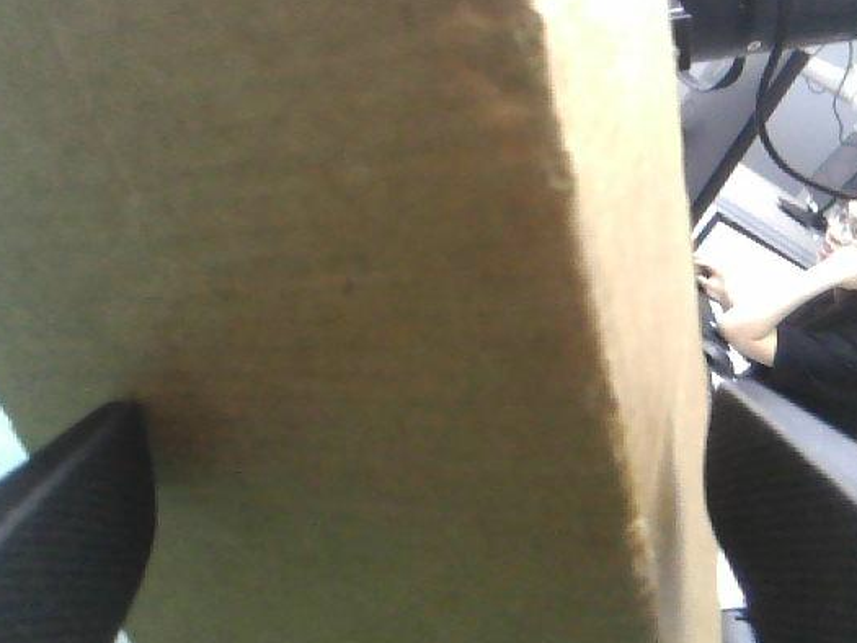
Distance of the box at (328, 247) from the lens? Answer: It's about 0.095 m away.
how much do i slide the jaws over and up or down so they're lined up on the box at (328, 247) Answer: 0.012 m left and 0.037 m up, roughly.
